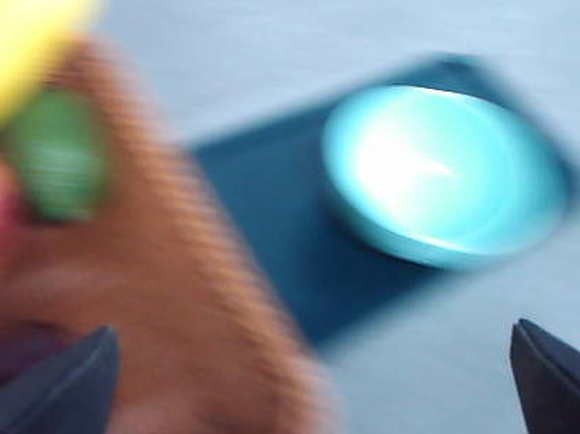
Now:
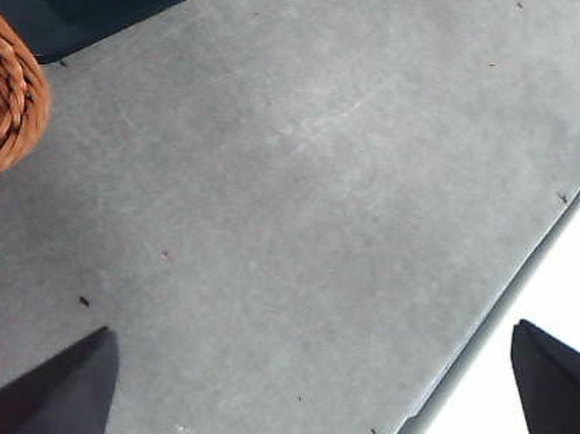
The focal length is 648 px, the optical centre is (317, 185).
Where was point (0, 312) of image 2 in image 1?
out of view
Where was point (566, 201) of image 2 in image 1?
out of view
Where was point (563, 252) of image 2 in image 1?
out of view
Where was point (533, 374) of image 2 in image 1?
on the gripper
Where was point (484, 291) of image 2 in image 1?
out of view
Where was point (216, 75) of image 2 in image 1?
[482, 378]
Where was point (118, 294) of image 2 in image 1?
out of view
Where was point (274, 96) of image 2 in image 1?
hidden
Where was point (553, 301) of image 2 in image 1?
out of view
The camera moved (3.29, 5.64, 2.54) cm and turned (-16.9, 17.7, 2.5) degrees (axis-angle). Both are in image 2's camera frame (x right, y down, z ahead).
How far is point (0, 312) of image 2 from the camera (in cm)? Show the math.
Match in image 1: out of view, so can't triangulate
Estimated depth ≈ 27.9 cm
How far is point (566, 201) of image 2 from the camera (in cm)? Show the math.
Match in image 1: out of view, so can't triangulate
Estimated depth ≈ 44.9 cm
